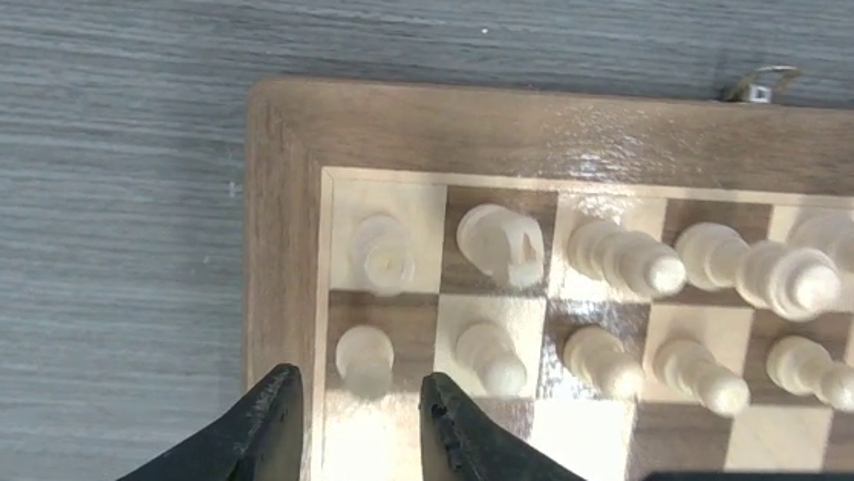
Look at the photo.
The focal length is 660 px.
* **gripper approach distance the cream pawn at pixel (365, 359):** 0.027 metres
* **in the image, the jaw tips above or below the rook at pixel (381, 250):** below
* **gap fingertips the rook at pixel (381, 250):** 0.043 metres
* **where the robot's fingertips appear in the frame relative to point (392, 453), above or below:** above
